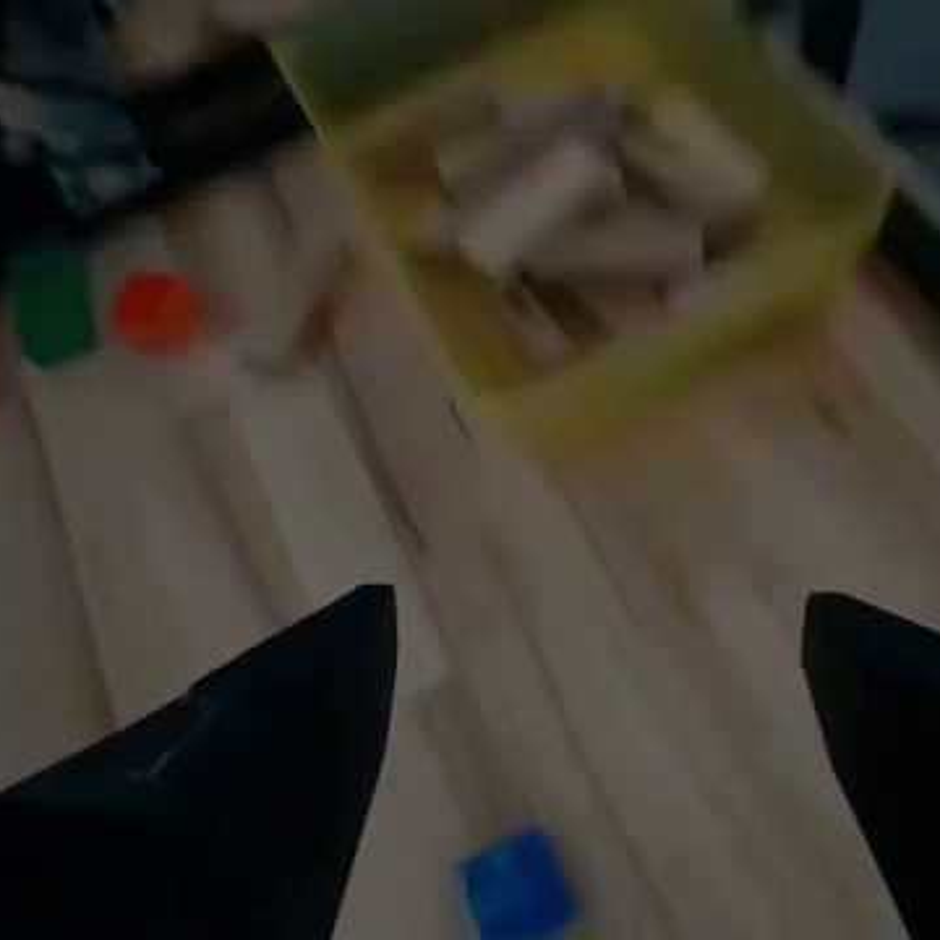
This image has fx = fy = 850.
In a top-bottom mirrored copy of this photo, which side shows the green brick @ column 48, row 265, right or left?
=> left
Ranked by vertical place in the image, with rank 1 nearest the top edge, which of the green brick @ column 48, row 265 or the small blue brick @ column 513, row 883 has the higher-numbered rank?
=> the small blue brick
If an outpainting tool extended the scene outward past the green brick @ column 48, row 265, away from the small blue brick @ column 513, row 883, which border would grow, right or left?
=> left
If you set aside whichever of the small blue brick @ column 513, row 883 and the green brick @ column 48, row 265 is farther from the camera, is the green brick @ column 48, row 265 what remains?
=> no
